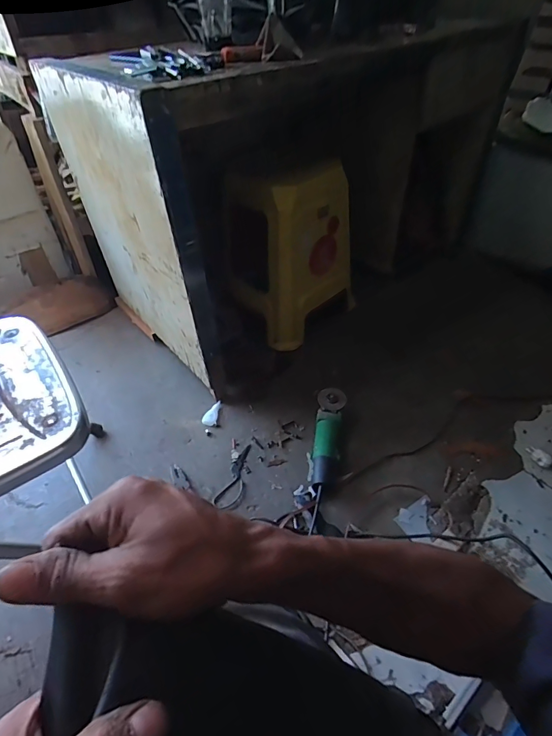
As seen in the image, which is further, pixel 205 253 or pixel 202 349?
pixel 205 253

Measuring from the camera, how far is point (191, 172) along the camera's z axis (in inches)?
42.71

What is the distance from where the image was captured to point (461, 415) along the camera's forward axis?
1.063 metres

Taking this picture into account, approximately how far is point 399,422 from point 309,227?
569 millimetres

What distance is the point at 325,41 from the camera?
3.250ft

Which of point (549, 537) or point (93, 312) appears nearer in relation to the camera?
point (549, 537)

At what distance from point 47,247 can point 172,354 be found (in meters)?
0.627

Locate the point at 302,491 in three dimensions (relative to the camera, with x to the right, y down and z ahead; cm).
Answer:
(6.0, 28.6, 93.6)

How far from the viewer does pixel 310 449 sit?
102.9cm

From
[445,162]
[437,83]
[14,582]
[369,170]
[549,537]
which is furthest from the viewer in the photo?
[445,162]

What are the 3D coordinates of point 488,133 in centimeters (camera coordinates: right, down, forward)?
(62.4, -69.0, 119.2)

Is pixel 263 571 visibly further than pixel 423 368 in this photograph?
No

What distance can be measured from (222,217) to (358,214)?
0.438 metres

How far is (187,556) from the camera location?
20.8 cm

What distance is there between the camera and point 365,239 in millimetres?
1342

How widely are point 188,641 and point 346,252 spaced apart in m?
1.111

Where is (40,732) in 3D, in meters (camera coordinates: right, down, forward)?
(-0.110, 0.171, 0.190)

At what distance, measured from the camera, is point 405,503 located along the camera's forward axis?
92.3 cm

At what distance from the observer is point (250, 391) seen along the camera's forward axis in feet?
3.745

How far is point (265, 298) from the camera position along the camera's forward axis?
1.199 m

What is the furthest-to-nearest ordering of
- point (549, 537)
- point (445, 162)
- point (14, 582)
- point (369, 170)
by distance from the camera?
point (445, 162) → point (369, 170) → point (549, 537) → point (14, 582)

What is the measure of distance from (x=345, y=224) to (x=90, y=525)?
3.518ft

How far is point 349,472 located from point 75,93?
99.9 centimetres
